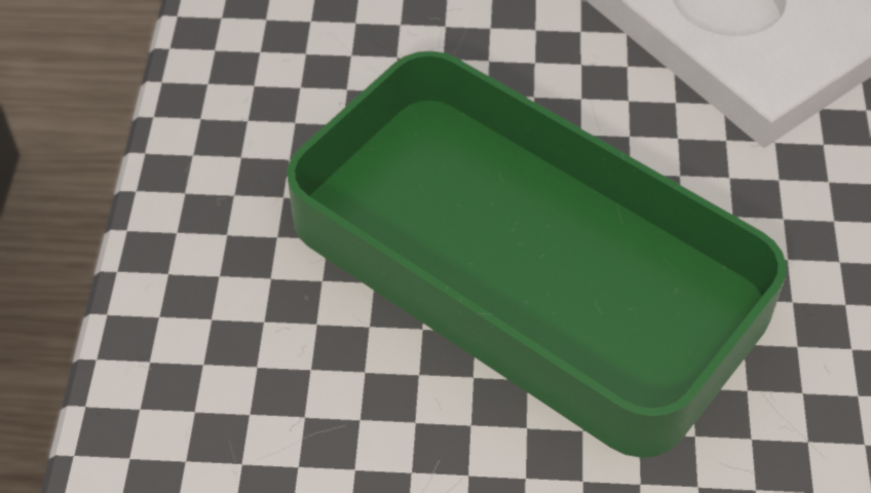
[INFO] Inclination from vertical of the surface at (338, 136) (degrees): 0
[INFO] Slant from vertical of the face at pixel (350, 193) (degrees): 90
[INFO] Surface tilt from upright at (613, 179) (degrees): 0
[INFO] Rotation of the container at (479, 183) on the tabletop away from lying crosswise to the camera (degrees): 38
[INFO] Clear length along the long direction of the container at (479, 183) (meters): 0.107
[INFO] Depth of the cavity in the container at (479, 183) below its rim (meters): 0.017
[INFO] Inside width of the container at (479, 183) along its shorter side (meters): 0.055
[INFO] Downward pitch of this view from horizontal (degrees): 54
